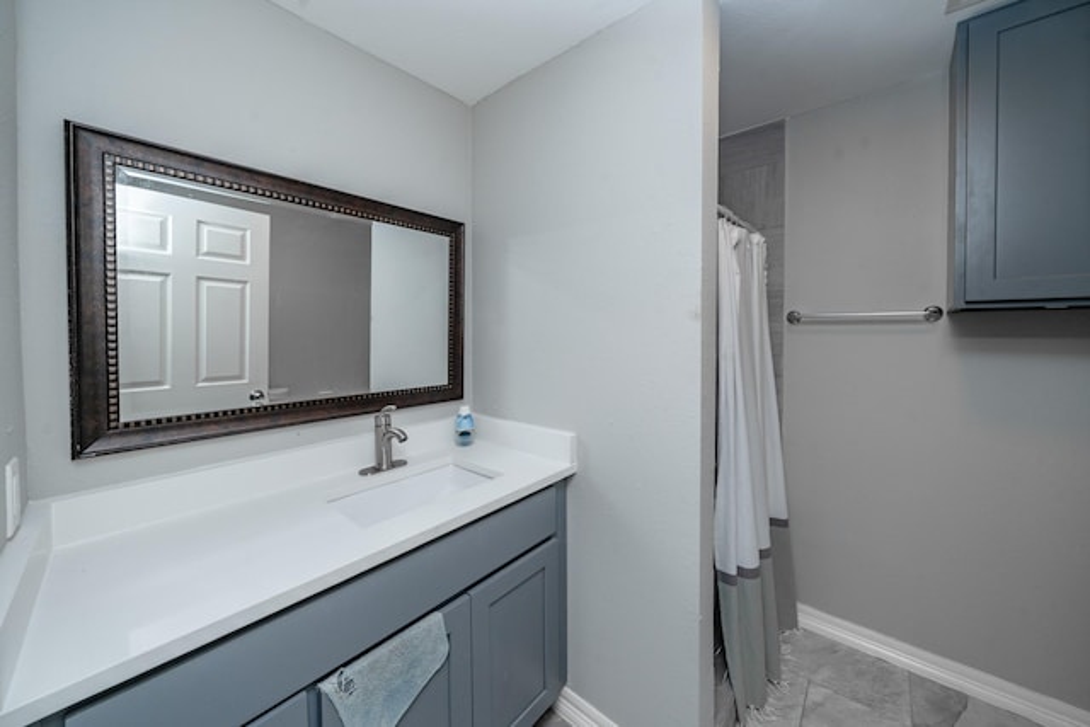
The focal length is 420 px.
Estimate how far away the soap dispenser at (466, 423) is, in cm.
167.7
